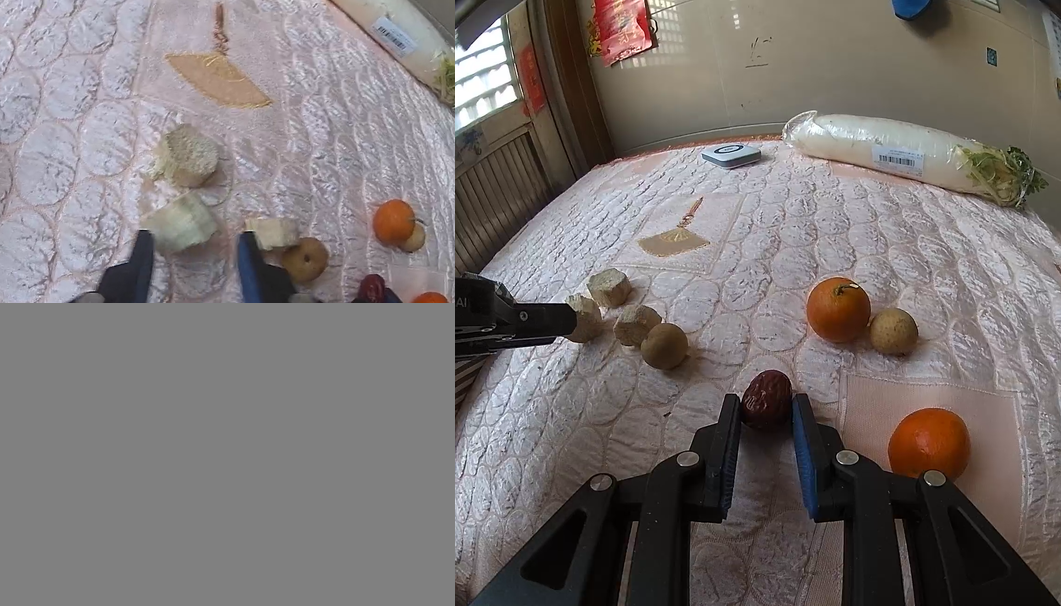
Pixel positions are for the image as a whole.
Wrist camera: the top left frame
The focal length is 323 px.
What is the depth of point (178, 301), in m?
0.142
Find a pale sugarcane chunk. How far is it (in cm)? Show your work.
Location: (181, 229)
Endpoints: (168, 204), (193, 246)
Size in pixels = √((193 − 168)² + (246 − 204)²) = 49 px
Actual size ≈ 2.2 cm
Depth = focal length × actual size ÷ size in pixels = 323 × 2.2 ÷ 49 = 14.5 cm
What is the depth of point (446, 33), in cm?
65.7
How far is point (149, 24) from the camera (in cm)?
20.3
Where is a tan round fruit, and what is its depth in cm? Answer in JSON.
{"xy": [305, 259], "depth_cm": 15.4}
